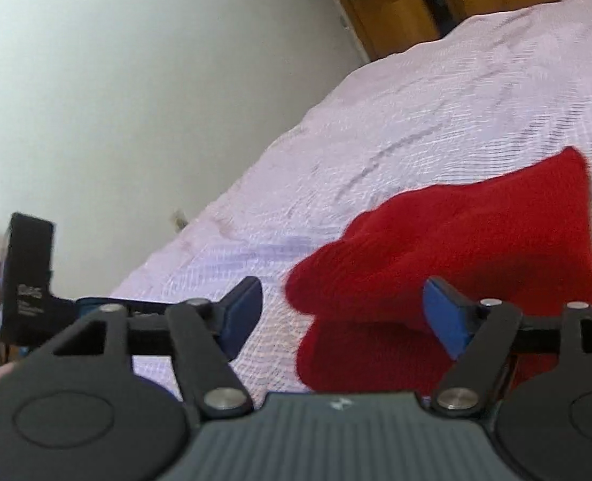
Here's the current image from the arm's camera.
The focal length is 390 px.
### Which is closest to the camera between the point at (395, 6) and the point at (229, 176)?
point at (229, 176)

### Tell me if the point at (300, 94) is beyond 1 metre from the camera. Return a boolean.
True

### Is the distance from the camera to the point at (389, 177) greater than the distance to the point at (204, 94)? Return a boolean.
False

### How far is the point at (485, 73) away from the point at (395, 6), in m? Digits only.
2.58

